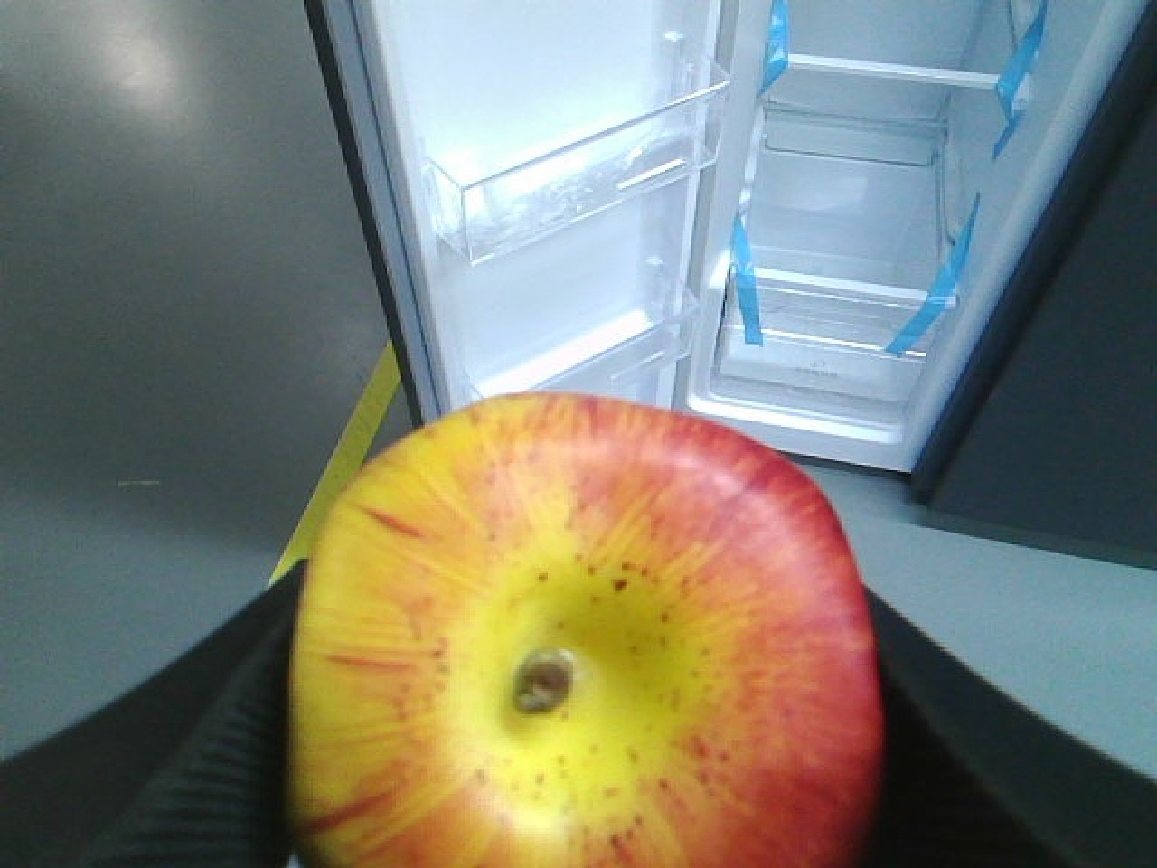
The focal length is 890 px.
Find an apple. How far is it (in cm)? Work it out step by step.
Pixel: (584, 642)
Opposite edges: (297, 630), (870, 630)
Apparent size = 870 - 297 = 573 px
Real size ~ 5.8 cm
Distance from the camera = focal length * real size / apparent size = 890 * 5.8 / 573 = 9.0 cm
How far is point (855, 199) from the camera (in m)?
1.458
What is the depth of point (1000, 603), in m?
1.281
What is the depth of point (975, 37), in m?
1.296
